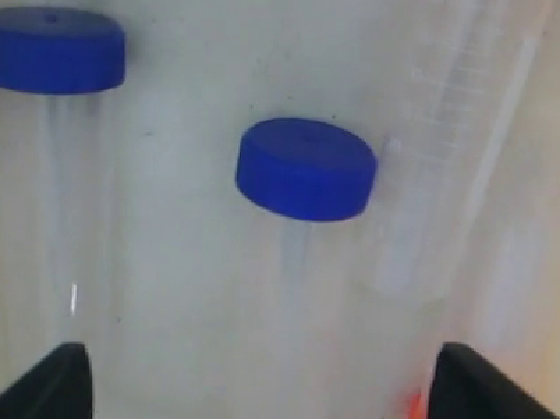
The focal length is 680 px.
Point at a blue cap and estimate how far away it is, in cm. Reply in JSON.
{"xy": [305, 170], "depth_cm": 16.0}
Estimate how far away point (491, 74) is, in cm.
17.8
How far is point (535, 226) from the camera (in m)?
0.190
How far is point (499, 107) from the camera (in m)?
0.180
